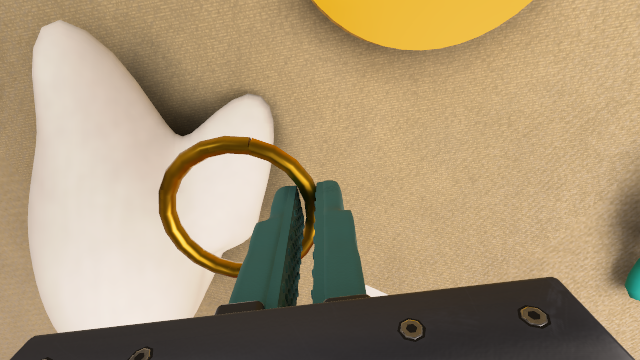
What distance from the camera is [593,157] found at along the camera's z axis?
35.0cm

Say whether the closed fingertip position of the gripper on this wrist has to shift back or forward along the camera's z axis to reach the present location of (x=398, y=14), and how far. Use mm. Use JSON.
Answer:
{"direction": "forward", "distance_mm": 99}

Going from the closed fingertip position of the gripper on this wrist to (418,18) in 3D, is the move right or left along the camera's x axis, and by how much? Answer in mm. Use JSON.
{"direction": "right", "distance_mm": 84}

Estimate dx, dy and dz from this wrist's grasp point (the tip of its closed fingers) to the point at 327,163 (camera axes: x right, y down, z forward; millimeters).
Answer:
(13, -29, 202)

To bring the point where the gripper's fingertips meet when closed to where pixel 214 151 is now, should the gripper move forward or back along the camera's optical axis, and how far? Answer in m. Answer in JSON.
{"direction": "back", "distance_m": 0.019}

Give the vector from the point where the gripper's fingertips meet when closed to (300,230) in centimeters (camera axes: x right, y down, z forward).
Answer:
(-0.4, 1.2, -1.5)

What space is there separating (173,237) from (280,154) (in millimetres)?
68

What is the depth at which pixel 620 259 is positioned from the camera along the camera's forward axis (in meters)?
0.411

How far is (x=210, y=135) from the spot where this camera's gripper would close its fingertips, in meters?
0.180

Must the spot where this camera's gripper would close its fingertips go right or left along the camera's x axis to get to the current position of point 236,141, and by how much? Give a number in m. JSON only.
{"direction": "left", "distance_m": 0.030}

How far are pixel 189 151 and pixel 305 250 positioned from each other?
7.1 cm

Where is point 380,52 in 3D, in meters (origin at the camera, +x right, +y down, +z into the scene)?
(0.059, -0.124, 0.305)

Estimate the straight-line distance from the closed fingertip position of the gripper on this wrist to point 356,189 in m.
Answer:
0.221

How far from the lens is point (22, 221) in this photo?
38.9 cm

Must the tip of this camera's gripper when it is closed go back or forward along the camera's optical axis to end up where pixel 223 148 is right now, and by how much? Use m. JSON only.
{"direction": "back", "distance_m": 0.020}

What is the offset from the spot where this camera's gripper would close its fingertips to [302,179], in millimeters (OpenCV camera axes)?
(-3, -11, -13)

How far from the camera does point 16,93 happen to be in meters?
0.323

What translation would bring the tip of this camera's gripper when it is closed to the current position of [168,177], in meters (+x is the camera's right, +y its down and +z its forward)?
(-0.062, -0.011, -0.014)

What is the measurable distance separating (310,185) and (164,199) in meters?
0.067

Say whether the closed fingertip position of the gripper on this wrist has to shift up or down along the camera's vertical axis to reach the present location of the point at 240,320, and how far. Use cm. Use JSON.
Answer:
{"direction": "down", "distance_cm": 1.8}
